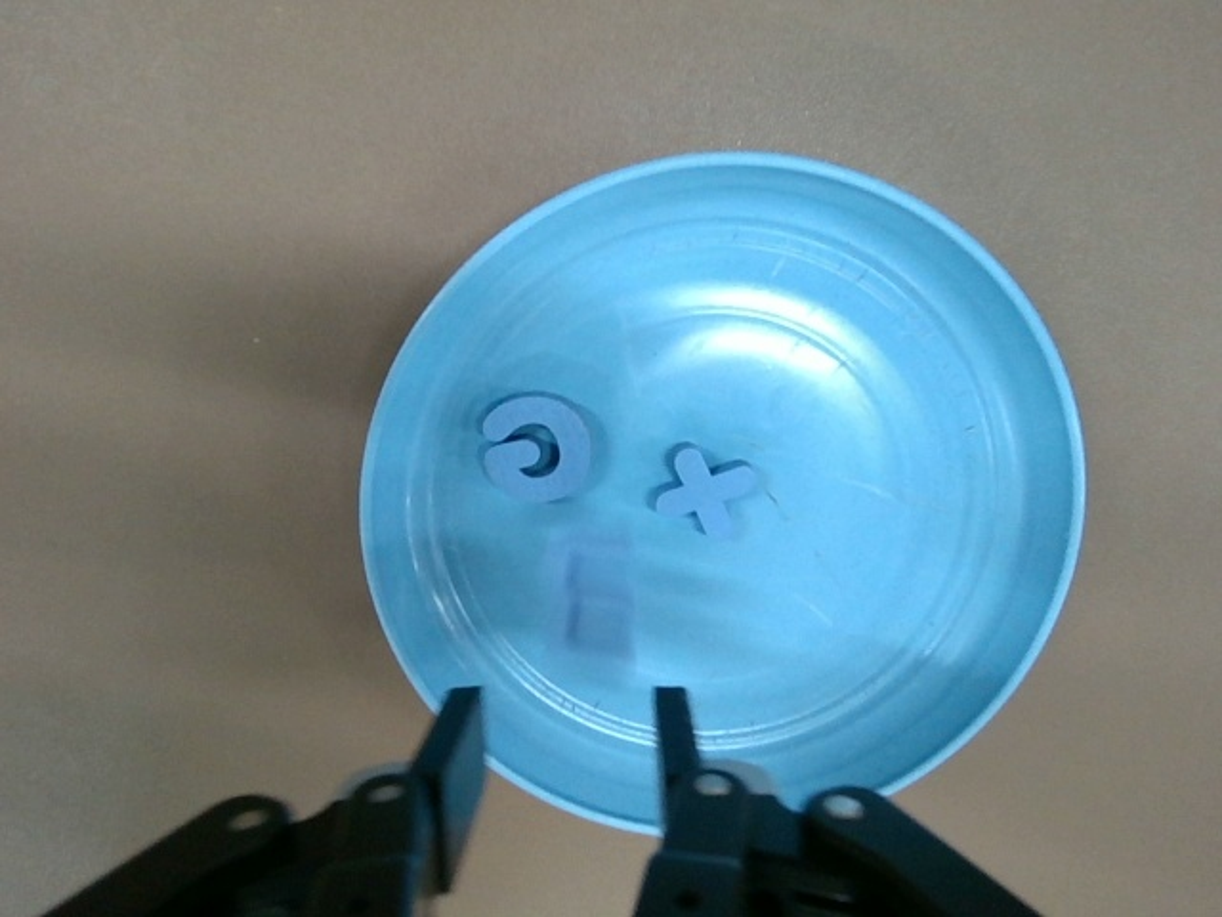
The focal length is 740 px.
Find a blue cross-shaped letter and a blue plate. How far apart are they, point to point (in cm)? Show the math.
Blue cross-shaped letter: pixel (701, 491), depth: about 21.4 cm
Blue plate: pixel (728, 434), depth: about 21.1 cm
Gap in the image plane: about 1.8 cm
Depth gap = 21.4 - 21.1 = 0.3 cm
Distance = sqrt(gap in the image plane^2 + depth gap^2) = sqrt(1.8^2 + 0.3^2) = 1.8 cm
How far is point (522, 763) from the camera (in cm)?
22.4
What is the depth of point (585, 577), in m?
0.221
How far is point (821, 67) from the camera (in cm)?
19.3
